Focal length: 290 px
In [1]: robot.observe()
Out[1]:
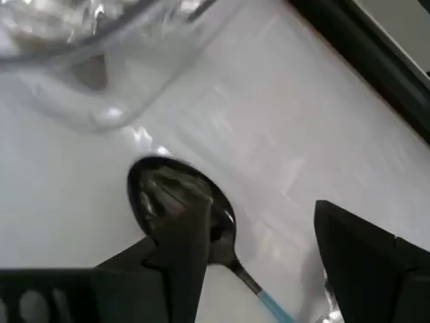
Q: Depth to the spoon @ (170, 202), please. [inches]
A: 6.0 inches
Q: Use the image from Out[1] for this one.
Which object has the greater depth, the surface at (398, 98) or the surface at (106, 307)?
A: the surface at (398, 98)
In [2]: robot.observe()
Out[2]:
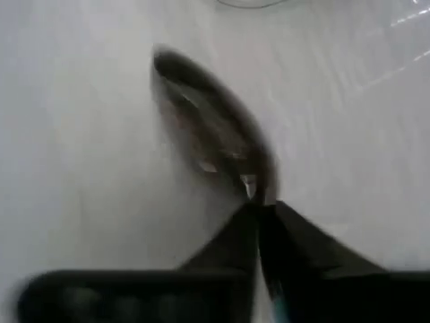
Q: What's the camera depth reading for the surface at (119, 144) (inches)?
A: 4.1 inches
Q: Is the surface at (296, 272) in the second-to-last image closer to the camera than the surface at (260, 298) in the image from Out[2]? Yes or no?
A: no
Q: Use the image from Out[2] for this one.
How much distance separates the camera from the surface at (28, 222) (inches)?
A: 3.9 inches
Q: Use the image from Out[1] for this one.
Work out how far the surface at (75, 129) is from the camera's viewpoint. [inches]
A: 6.0 inches
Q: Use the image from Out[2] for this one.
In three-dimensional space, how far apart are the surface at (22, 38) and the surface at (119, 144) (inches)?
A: 1.9 inches
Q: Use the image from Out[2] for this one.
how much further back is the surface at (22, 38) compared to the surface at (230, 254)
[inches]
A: 1.5 inches
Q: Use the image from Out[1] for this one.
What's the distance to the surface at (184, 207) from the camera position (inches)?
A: 6.1 inches
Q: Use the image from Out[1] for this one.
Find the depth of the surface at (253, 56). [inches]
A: 7.0 inches
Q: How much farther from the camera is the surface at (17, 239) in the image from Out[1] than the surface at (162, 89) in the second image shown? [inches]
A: 1.3 inches
